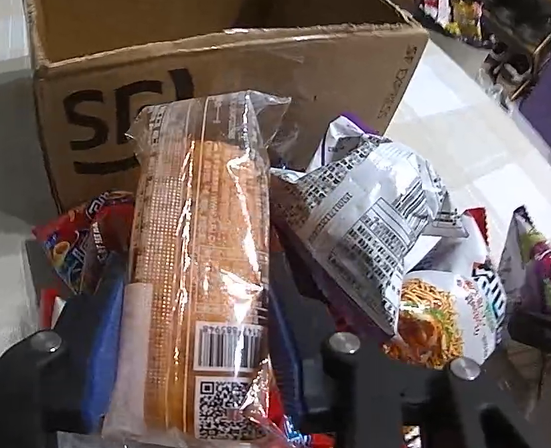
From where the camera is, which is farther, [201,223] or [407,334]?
[407,334]

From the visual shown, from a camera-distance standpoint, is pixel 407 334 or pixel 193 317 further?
pixel 407 334

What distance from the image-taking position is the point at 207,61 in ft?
0.52

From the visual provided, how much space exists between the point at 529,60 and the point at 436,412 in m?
2.10

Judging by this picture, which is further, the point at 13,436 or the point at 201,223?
the point at 201,223

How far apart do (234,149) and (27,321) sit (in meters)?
0.14

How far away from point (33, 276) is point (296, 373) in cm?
16.6

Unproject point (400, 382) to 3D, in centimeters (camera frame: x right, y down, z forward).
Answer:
(2.6, 3.3, 7.7)

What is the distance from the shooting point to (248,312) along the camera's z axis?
0.327 ft

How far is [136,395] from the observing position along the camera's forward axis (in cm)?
8.7

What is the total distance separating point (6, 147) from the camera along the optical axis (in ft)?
0.72

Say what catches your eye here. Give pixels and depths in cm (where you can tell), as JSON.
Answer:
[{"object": "box", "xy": [207, 86]}, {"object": "orange packet", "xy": [203, 253], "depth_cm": 10.6}, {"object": "silver bag", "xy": [368, 225]}]

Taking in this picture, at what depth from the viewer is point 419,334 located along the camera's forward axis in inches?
6.20

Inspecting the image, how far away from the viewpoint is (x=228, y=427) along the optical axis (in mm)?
88

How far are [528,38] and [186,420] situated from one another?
2.11 meters

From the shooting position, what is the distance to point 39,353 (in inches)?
2.62

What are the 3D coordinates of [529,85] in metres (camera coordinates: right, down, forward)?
(1.313, -0.608, 1.679)

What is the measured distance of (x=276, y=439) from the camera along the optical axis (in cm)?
9.2
